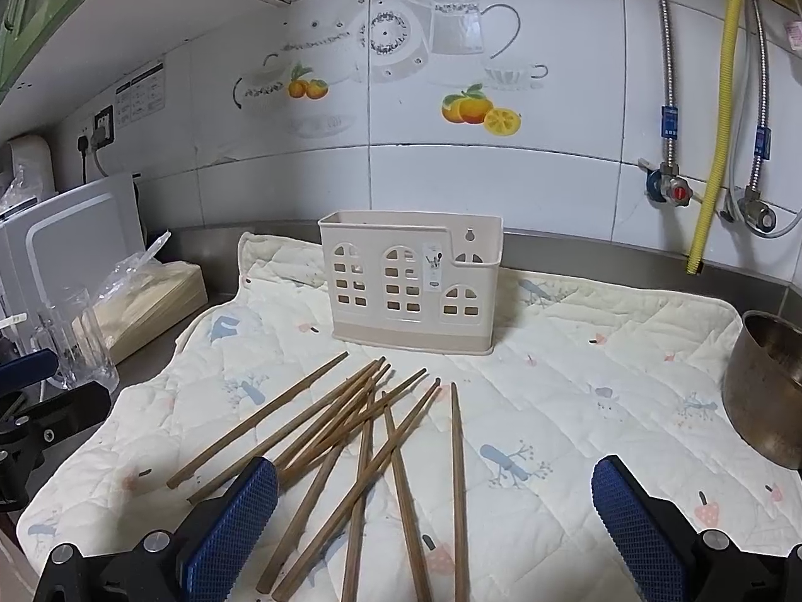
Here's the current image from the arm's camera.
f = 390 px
Q: Would the cream plastic utensil holder make it through a 13 cm-wide passage?
A: no
